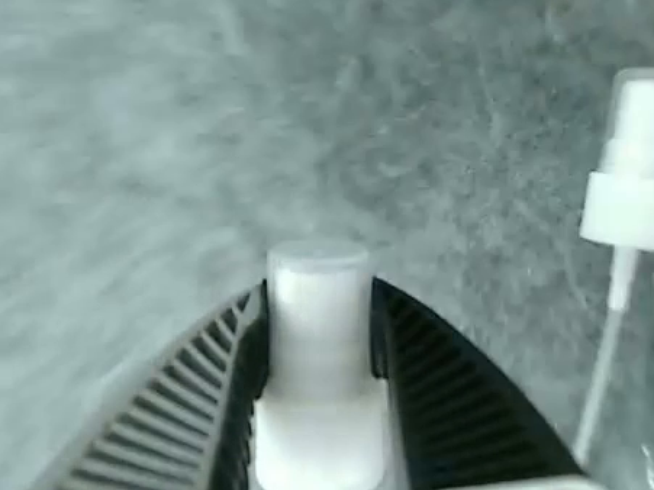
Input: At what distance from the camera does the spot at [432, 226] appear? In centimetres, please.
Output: 17.8 cm
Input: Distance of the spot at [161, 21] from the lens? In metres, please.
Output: 0.177 m
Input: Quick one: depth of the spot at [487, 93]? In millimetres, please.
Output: 170 mm
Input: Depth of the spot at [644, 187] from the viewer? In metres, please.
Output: 0.153 m
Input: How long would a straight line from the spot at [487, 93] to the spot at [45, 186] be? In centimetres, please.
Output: 12.5 cm
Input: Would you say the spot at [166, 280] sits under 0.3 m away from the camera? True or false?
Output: True
